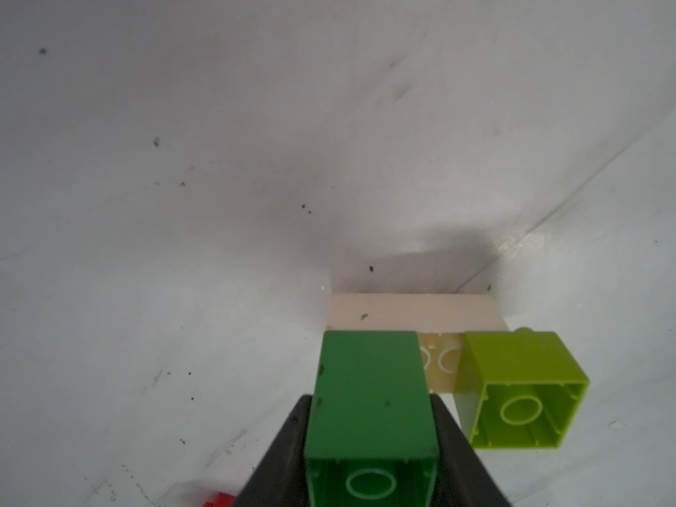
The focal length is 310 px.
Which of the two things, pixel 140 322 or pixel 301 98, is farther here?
pixel 140 322

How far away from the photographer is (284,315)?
132 millimetres

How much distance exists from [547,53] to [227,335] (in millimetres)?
150

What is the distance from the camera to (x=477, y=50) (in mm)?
81

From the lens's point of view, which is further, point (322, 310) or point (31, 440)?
point (31, 440)

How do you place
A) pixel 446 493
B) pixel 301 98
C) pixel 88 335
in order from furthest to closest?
pixel 88 335 → pixel 301 98 → pixel 446 493

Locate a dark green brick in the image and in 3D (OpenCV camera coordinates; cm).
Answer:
[371, 400], at (1.0, 3.7, 8.5)

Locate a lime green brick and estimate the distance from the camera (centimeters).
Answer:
(524, 389), 9.1 centimeters

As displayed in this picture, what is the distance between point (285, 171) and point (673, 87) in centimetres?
12.2

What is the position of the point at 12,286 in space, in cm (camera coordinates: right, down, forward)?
(-12.6, 1.2, 13.5)

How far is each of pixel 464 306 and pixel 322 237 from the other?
2.34 inches

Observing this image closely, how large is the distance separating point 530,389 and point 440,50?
0.099 meters

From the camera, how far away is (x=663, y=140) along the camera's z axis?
0.086 meters

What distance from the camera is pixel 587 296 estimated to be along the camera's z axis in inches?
4.57

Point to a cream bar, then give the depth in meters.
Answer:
(410, 311), 0.113 meters

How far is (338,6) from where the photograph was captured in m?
0.080

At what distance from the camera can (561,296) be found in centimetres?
11.7

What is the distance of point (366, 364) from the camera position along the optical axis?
0.308 feet

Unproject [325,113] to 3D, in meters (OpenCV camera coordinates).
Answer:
(-0.004, -0.040, 0.093)

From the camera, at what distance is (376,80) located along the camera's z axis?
0.286ft
